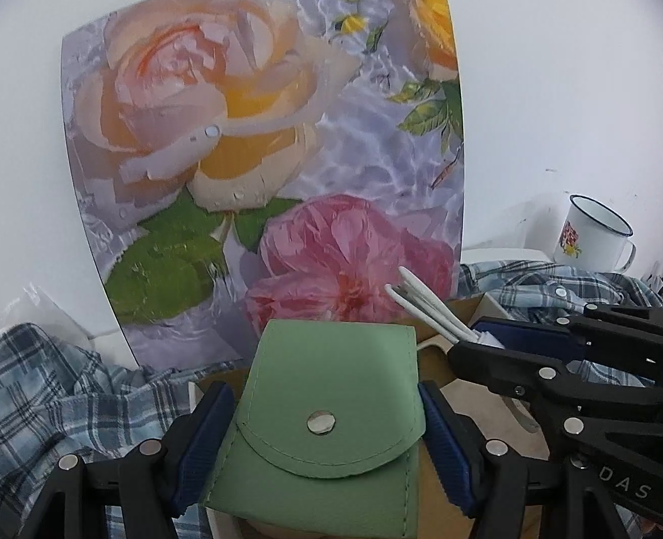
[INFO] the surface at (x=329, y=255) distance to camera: 23.1 cm
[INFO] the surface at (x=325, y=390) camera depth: 10.8 cm
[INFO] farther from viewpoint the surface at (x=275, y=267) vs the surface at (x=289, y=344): The surface at (x=275, y=267)
